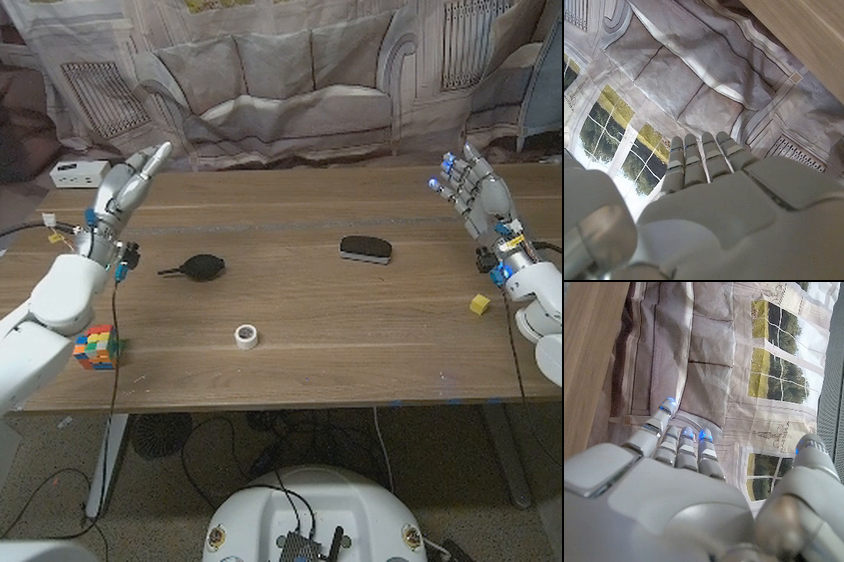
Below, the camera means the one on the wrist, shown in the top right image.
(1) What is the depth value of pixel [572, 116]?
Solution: 0.581 metres
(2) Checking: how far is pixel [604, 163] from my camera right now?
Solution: 0.611 metres
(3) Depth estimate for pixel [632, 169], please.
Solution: 0.604 metres
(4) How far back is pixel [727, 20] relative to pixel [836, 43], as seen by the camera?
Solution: 0.166 metres
